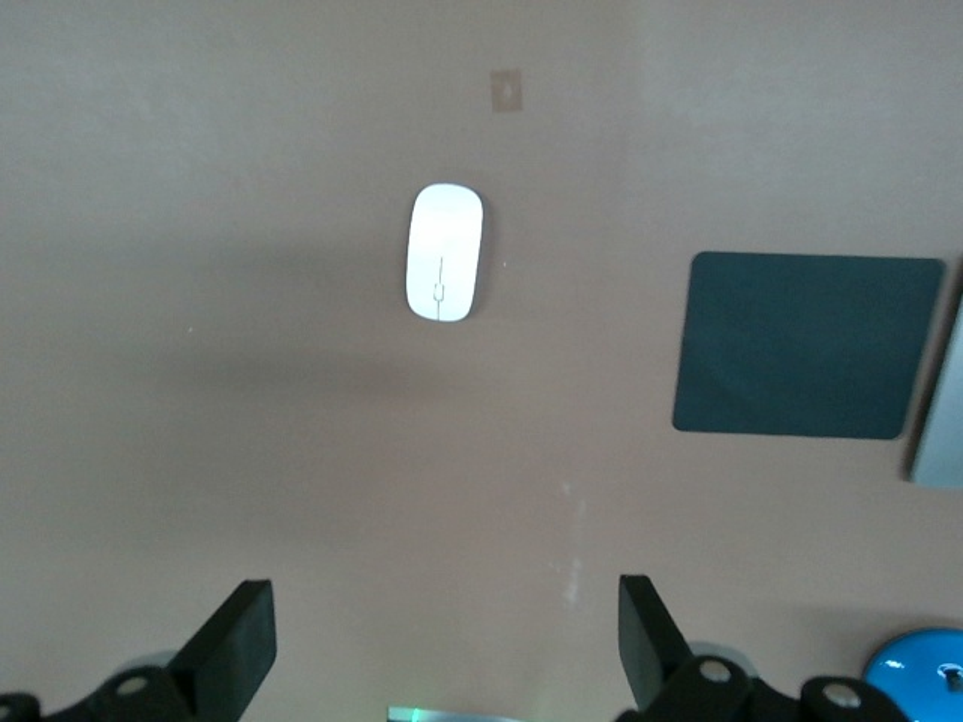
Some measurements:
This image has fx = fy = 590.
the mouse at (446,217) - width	6 cm
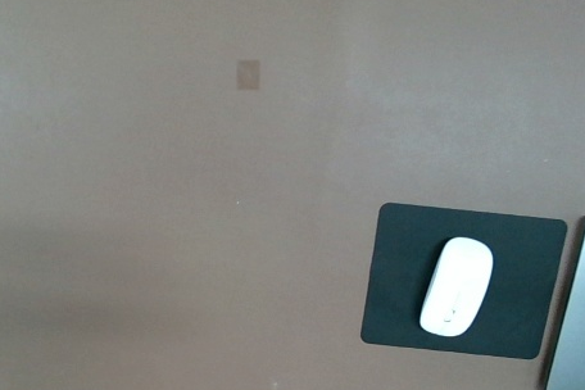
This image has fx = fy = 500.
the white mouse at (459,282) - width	6 cm
